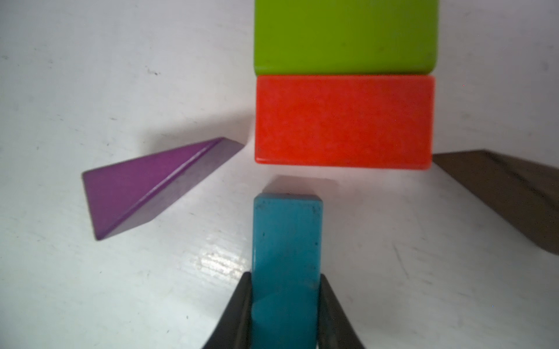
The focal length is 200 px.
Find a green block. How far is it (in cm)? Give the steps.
Pixel: (344, 35)
Edge pixels: (254, 37), (438, 37)
Span in pixels = 438 - 254 = 184 px
True span: about 6.0 cm
Depth = focal length * true span / span in pixels = 200 * 6.0 / 184 = 6.5 cm
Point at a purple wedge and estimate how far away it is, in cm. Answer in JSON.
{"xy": [145, 187], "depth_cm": 7.5}
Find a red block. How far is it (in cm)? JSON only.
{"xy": [343, 120], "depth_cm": 6.7}
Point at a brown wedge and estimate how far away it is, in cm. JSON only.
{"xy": [508, 193], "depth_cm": 7.5}
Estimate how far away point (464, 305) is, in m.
0.09
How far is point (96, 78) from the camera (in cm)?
10.1
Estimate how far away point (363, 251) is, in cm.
9.7
